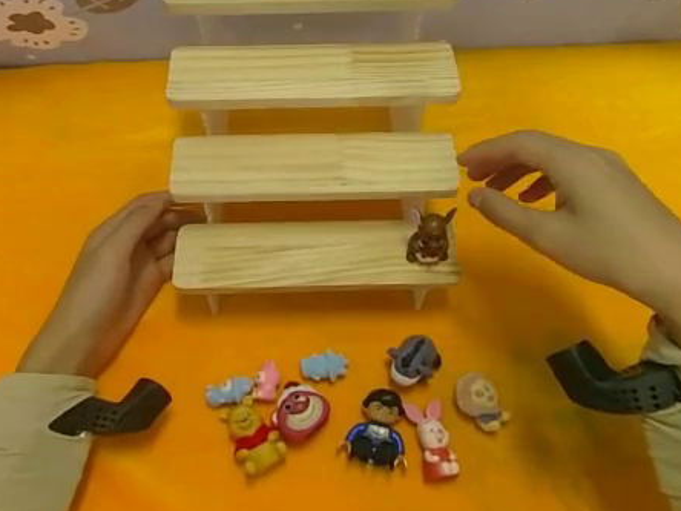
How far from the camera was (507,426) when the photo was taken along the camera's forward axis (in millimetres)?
513

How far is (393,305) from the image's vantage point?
0.552 meters

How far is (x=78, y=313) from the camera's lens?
468 millimetres

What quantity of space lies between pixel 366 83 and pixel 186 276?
19.2cm

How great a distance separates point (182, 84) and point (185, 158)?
0.057m

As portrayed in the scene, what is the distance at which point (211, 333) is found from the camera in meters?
0.532

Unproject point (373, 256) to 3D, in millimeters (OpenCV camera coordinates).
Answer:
(23, 0, 509)

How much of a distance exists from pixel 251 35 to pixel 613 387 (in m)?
0.442

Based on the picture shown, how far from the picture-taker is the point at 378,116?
65.5cm

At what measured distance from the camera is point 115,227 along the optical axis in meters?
0.485

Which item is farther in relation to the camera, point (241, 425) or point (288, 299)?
point (288, 299)

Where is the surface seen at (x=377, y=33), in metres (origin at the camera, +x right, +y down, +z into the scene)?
(0.034, -0.221, 0.625)

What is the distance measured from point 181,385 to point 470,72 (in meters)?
0.403

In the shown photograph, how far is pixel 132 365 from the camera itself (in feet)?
1.687

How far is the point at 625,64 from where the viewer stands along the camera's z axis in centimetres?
67.5

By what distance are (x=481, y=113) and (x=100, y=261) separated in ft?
1.208

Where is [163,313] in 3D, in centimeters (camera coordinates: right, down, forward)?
(-13.2, 4.7, 53.9)

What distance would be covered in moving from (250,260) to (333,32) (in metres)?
0.269

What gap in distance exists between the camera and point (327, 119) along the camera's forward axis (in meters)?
0.657
